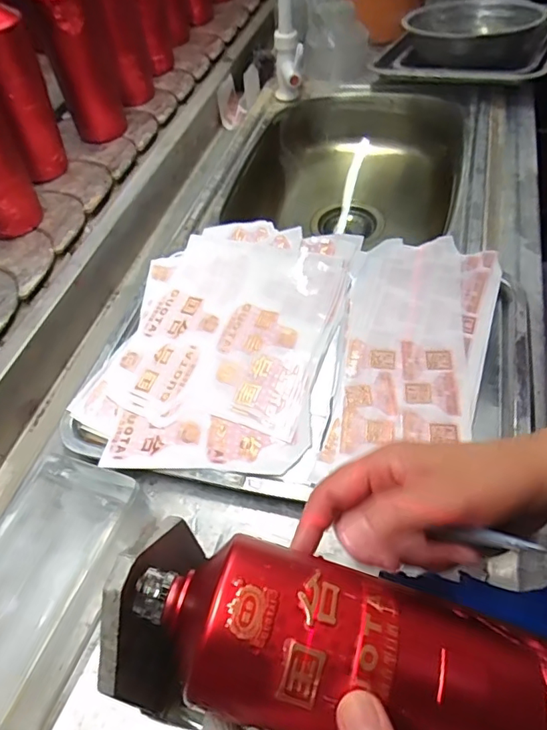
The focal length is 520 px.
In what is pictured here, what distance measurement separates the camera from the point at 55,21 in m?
0.64

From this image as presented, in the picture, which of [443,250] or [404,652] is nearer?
[404,652]

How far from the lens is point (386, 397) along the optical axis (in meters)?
0.45

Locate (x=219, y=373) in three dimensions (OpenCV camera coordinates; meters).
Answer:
(-0.051, 0.008, 0.484)

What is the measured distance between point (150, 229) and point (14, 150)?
0.582 feet

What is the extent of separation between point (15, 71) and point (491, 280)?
1.874 feet

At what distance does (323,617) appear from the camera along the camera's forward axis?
221mm

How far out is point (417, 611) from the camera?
0.795 feet

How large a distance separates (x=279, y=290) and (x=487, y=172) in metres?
0.32

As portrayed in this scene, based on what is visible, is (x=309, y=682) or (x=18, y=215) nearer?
(x=309, y=682)

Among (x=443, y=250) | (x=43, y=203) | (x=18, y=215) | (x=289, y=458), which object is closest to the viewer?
(x=289, y=458)

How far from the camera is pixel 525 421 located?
408 millimetres

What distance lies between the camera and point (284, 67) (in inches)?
31.54

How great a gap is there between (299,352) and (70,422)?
0.22 metres

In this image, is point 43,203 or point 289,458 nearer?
point 289,458

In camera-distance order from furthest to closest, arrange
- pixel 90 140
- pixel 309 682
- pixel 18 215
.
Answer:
1. pixel 90 140
2. pixel 18 215
3. pixel 309 682

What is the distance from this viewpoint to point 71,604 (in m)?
0.33

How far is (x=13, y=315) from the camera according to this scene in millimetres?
529

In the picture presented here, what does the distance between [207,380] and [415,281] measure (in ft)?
0.76

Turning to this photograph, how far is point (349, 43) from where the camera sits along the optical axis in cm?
80.4

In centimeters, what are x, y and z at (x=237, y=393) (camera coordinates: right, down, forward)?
(-3.3, 2.6, 46.7)

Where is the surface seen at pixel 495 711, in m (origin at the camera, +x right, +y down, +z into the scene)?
(0.098, 0.154, 0.224)

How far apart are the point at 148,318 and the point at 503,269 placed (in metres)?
0.36
